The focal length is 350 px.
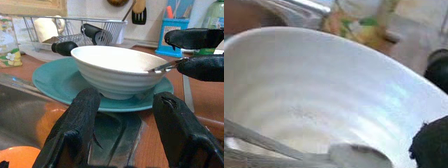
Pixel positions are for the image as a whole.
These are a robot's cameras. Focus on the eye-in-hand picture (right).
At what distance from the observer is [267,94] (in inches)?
8.53

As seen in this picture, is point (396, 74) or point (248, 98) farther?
point (396, 74)

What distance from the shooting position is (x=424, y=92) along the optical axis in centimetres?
24.0

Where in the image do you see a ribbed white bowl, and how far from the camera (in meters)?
[344, 125], 0.241 meters

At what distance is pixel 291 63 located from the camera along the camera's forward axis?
22.9 centimetres

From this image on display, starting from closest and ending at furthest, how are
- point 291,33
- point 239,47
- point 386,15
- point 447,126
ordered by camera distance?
point 447,126 → point 239,47 → point 291,33 → point 386,15

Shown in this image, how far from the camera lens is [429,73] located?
368 mm

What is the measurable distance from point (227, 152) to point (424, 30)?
48.9 cm

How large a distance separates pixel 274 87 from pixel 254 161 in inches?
4.14

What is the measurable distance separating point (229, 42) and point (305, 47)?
0.215 ft

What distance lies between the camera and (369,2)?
0.45 m

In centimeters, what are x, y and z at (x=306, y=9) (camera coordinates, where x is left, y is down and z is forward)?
(4.6, -11.1, 52.8)

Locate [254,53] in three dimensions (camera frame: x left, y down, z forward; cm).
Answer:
(4.9, -1.8, 20.4)

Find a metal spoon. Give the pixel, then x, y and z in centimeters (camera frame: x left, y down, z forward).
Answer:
[259,142], at (3.3, 2.5, 14.5)

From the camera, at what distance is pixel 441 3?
0.56 m

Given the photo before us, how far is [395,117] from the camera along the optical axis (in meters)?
0.24

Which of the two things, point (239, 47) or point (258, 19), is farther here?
point (258, 19)

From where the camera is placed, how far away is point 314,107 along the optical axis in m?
0.24

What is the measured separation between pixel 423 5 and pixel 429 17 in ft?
0.07
